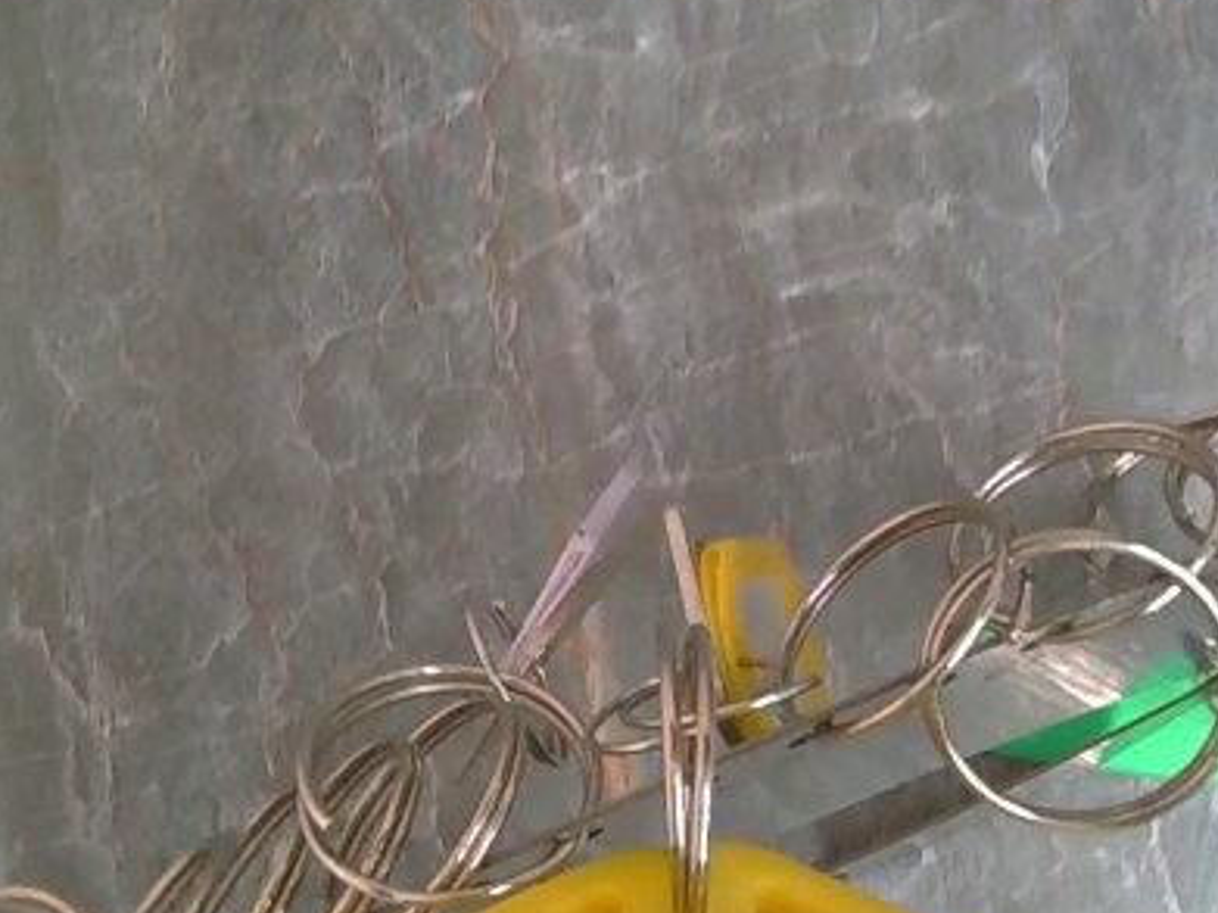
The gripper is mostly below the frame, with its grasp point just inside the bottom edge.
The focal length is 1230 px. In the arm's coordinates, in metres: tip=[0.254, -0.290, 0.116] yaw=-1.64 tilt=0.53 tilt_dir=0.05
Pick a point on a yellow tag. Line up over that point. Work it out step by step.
Yellow tag: pixel (752, 584)
Where the gripper would land: (737, 718)
Offset right in the image ≈ 0.002 m
Offset up in the image ≈ 0.022 m
Image right, in the arm's axes = (cos(yaw), sin(yaw)) = (cos(-1.64), sin(-1.64)) = (-0.069, -0.998)
Image up, in the arm's axes = (-sin(yaw), cos(yaw)) = (0.998, -0.069)
Move = offset right × image right + offset up × image up = 0.002 × (-0.069, -0.998) + 0.022 × (0.998, -0.069) = (0.022, -0.004) m
Goal = tip + move = (0.254, -0.290) + (0.022, -0.004) = (0.276, -0.294) m
Length of the move = √(0.022² + (-0.004)²) = 0.022 m
Lined up already (within 0.02 m)? 0.022 ≥ 0.02, so no
